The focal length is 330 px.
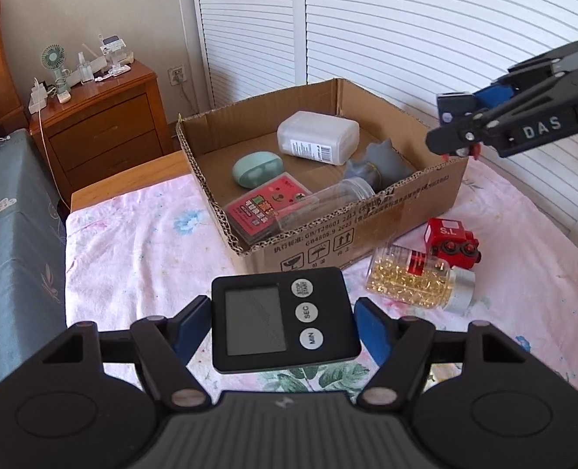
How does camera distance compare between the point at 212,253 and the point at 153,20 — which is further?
the point at 153,20

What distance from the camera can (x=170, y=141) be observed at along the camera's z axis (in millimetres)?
1147

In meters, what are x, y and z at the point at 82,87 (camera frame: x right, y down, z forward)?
(-0.753, -0.531, 0.917)

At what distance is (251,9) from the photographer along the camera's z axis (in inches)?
34.59

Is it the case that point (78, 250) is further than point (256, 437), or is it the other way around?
point (78, 250)

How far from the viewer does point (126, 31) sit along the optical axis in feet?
3.51

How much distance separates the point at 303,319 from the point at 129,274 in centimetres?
23.6

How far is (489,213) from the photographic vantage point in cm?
34.0

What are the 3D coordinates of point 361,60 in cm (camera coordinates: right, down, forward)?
(16.5, -39.1, 64.5)

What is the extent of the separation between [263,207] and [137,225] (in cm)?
15.7

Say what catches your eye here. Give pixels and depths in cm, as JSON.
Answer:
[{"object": "red toy car", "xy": [451, 240], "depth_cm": 28.6}, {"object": "pink floral desk cover", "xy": [135, 247], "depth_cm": 33.1}, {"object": "open cardboard box", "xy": [375, 224], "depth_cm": 27.7}]

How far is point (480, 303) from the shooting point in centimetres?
26.5

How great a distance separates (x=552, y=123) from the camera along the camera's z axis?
0.353 feet

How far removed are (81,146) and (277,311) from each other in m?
1.09

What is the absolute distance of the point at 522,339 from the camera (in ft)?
0.76

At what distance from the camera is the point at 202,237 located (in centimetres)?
33.7

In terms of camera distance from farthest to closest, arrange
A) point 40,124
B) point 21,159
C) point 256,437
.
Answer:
point 40,124
point 21,159
point 256,437

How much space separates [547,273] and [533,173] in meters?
0.27
